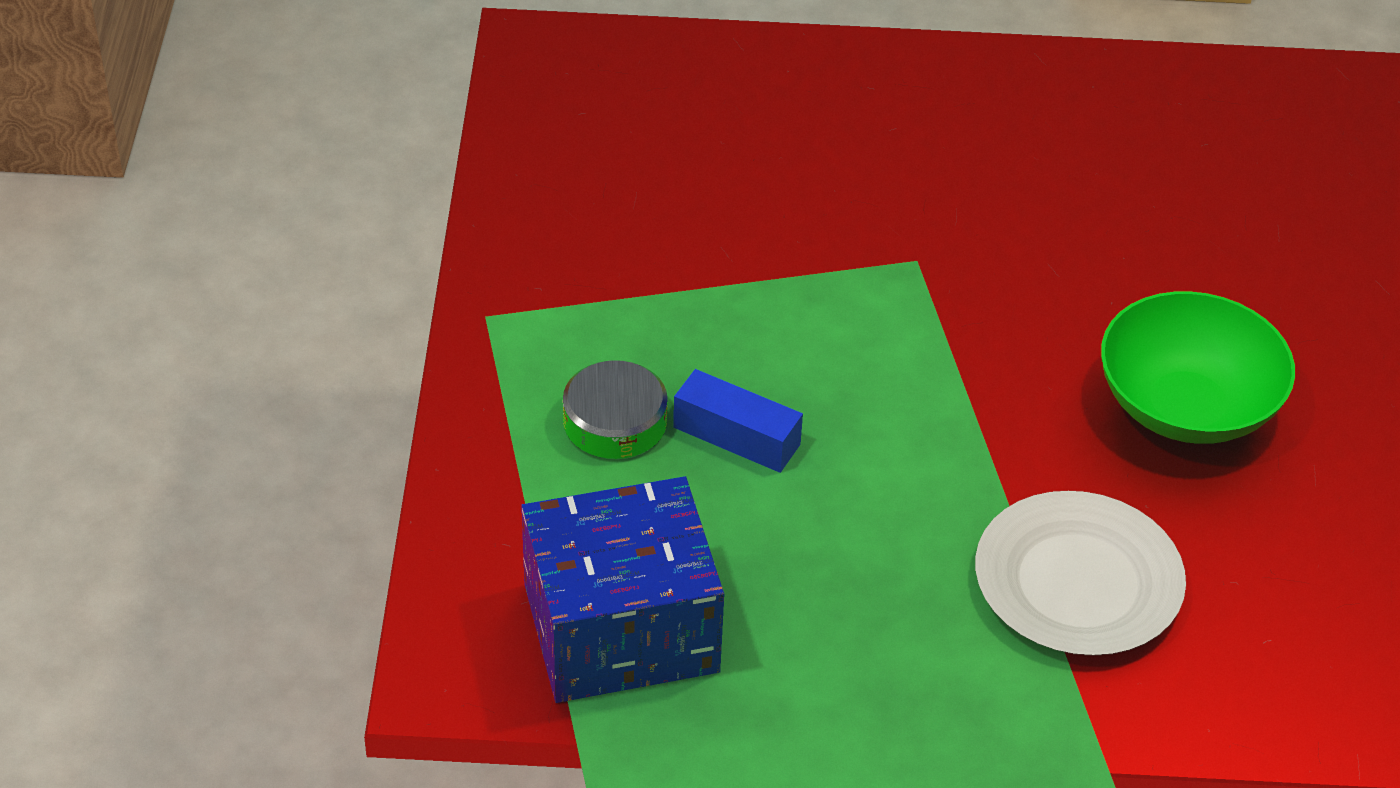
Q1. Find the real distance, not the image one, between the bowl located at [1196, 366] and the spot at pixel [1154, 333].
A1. 4 centimetres

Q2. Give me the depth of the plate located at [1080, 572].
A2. 206 centimetres

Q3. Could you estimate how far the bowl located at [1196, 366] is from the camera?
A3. 222 centimetres

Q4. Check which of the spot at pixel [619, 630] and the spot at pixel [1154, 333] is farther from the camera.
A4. The spot at pixel [1154, 333]

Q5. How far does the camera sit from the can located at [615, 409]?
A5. 212 centimetres

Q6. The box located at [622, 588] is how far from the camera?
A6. 192 centimetres

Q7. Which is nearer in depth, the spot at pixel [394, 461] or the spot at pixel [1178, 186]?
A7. The spot at pixel [1178, 186]

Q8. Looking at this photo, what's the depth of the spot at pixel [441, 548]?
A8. 207 centimetres

